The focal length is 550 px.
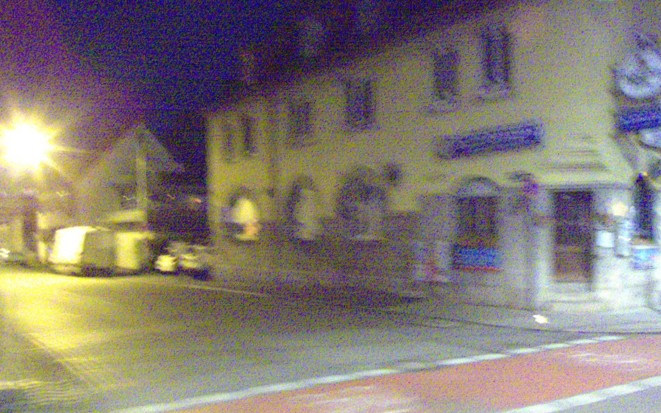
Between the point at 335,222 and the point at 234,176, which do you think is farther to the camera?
the point at 234,176

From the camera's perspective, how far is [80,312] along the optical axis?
43.3 feet

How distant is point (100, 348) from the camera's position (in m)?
8.58

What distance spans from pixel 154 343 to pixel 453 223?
8083 millimetres

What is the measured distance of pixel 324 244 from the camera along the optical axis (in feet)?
60.2

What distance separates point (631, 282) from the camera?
12.2 meters

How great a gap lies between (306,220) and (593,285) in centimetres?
1020

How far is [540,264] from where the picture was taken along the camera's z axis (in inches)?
473

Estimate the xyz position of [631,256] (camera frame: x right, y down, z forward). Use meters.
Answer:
(6.91, 1.09, 12.22)

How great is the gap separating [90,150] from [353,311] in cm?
4382

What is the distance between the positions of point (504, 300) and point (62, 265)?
2741cm

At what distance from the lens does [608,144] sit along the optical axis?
38.4 ft

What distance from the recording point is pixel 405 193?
604 inches

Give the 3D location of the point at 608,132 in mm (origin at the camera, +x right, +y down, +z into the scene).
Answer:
(6003, -1535, 11714)

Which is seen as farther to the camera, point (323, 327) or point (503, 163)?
point (503, 163)

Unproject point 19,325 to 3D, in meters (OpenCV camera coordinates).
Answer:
(-6.39, 2.36, 11.56)

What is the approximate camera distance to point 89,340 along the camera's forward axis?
9.35 meters

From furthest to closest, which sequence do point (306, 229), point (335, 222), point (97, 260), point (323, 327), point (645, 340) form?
point (97, 260) > point (306, 229) > point (335, 222) > point (323, 327) > point (645, 340)

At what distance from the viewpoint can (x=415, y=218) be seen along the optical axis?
49.3 ft

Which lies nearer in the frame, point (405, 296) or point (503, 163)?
point (503, 163)

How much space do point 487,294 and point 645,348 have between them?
204 inches

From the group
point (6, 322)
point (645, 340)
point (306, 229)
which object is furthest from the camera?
point (306, 229)

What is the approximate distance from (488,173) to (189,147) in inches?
2006
